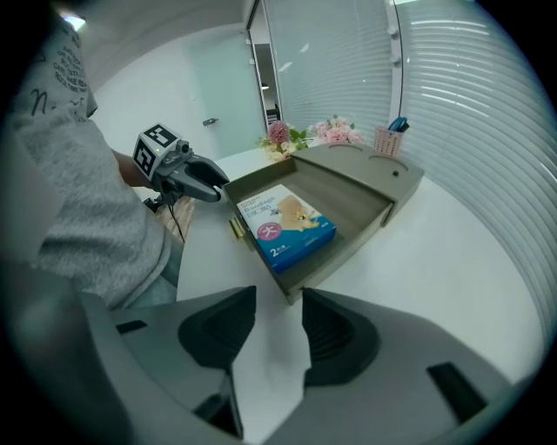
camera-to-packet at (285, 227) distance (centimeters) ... 14.6
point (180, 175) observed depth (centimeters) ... 19.7
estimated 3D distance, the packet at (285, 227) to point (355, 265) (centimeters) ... 9.1
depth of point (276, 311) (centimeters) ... 11.1
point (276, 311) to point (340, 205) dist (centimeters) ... 15.7
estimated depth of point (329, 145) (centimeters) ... 29.4
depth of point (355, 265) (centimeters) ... 13.1
